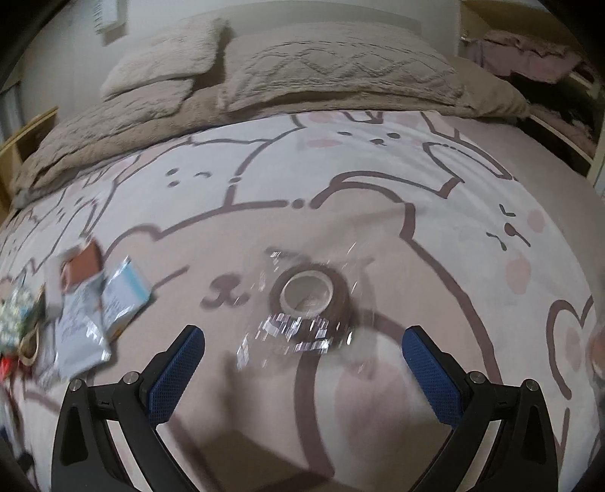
> Does the point at (x=216, y=298) or the point at (x=223, y=356) sit farther from the camera?
1) the point at (x=223, y=356)
2) the point at (x=216, y=298)
2
> What is the Euclidean distance between the point at (x=229, y=117) and the point at (x=318, y=306)?
1) 0.13 metres
2) 0.97 metres
3) 0.26 metres
4) 0.50 metres
4
> Estimate the camera's range to the point at (x=346, y=414).
1) 0.10 metres
2) 0.21 metres
1
> Is the point at (x=356, y=310) further back in the scene than the point at (x=426, y=234)?
1) Yes
2) No
2
